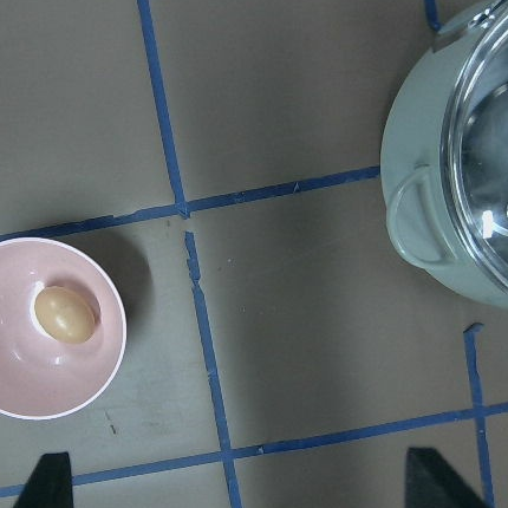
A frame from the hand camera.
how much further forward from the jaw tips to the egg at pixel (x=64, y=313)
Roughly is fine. approximately 0.31 m
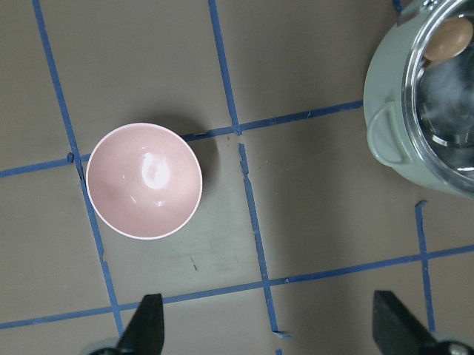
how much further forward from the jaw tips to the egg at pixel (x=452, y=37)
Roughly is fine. approximately 0.26 m
